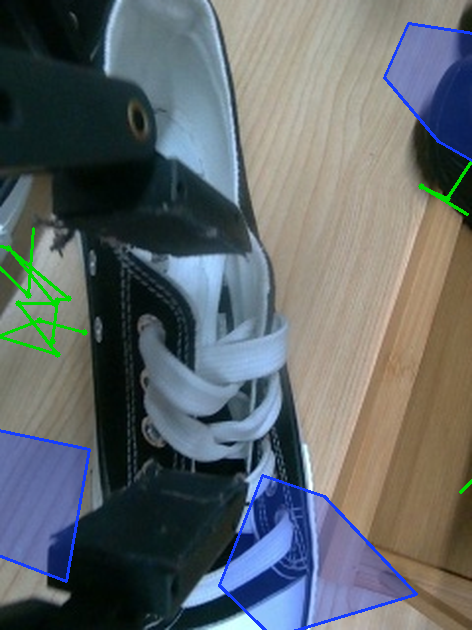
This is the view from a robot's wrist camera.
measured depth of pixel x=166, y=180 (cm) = 7.0
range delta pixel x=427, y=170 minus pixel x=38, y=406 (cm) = 9.3
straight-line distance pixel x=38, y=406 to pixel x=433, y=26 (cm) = 31.8
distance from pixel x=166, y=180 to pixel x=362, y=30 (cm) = 24.6
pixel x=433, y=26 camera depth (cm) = 27.3
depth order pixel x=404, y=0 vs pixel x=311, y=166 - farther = pixel x=404, y=0
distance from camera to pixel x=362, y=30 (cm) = 25.0
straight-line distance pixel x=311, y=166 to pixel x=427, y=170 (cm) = 8.3
